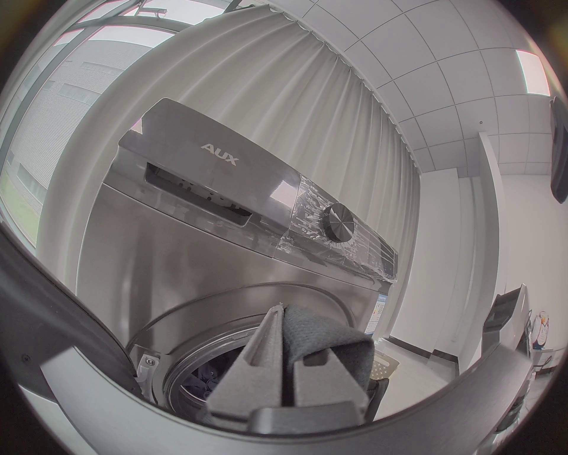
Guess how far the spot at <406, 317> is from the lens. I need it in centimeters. 157.1
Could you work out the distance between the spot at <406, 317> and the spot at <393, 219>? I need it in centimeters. 143.8
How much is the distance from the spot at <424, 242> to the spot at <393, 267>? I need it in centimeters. 230.6
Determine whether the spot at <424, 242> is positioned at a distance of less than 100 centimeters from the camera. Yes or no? no
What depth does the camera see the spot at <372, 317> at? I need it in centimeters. 31.2
